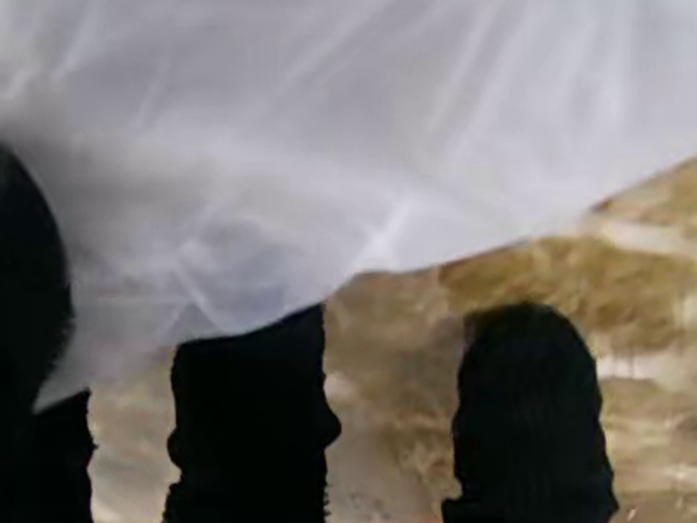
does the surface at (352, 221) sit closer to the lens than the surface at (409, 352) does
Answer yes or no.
Yes.
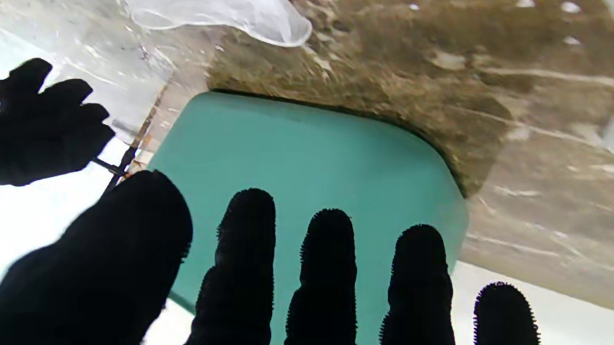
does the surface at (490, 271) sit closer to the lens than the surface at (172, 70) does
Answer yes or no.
No.
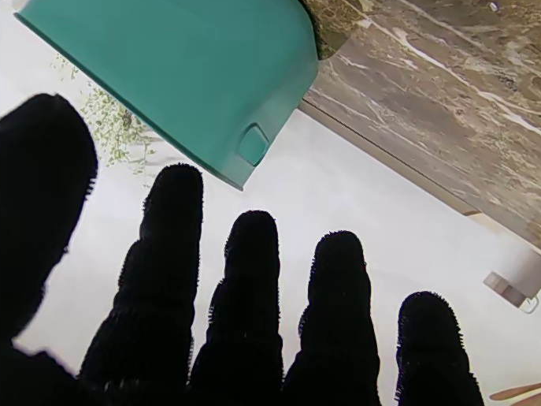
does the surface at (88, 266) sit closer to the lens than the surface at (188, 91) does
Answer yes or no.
No.
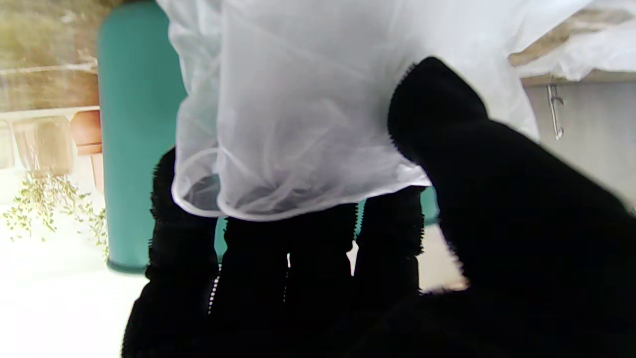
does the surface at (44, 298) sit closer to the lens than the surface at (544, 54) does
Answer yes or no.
No.
